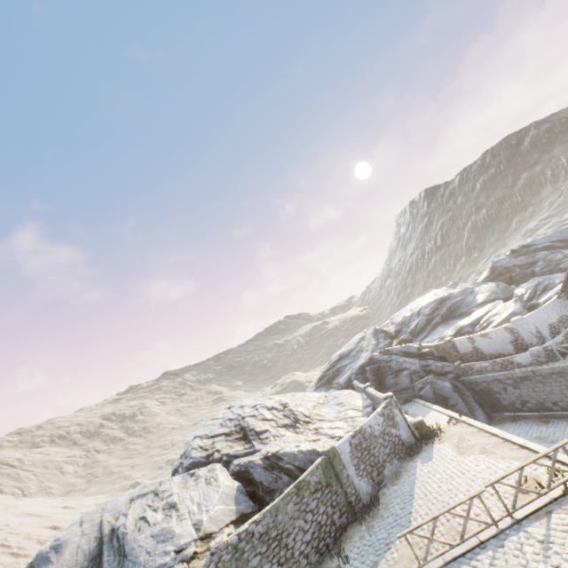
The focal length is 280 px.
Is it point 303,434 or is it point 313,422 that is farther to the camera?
point 313,422

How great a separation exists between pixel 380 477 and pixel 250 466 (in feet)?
23.4

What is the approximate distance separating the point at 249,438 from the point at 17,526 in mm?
29416

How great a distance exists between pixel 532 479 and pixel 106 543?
59.2 ft

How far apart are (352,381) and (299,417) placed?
10432 mm

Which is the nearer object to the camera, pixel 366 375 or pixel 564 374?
pixel 564 374

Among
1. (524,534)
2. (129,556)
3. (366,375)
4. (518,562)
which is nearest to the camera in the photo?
(518,562)

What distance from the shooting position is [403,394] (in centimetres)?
2584

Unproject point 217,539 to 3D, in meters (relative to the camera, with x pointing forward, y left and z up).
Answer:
(11.19, 2.60, -10.05)

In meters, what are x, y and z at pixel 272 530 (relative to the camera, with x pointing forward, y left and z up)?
(11.91, 0.50, -10.32)

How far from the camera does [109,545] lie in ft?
41.4

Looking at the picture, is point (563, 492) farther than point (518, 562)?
Yes

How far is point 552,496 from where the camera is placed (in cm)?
966

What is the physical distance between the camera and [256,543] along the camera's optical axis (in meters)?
11.4

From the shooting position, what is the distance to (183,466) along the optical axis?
811 inches

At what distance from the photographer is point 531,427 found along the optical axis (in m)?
19.3

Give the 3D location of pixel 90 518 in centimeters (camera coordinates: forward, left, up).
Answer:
(1460, 992, -1207)

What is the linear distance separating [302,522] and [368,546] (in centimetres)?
284

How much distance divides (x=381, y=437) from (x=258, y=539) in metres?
8.45

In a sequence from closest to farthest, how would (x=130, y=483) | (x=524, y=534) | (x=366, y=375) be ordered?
(x=524, y=534)
(x=366, y=375)
(x=130, y=483)

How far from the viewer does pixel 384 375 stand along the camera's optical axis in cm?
2775

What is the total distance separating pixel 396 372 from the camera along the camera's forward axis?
26828 mm

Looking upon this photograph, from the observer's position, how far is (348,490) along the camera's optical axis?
1403 centimetres
